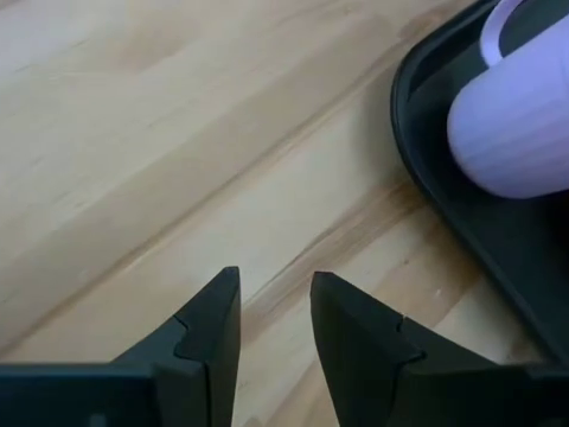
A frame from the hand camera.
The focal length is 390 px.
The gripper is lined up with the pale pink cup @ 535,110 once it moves 13cm right and 4cm up.
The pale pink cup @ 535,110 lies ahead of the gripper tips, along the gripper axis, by 9cm.
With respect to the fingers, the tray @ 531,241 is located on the right.
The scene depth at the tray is 25cm.
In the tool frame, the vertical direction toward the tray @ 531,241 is down.
